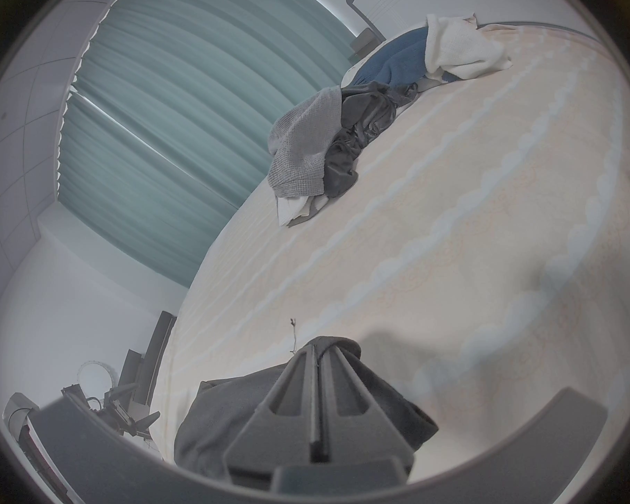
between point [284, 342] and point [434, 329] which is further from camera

point [284, 342]

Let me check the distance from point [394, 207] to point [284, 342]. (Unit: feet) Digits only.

0.6

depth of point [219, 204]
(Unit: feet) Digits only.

5.1

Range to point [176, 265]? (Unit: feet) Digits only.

6.5

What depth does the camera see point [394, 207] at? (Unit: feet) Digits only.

0.5

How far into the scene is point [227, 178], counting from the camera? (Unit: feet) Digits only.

4.6

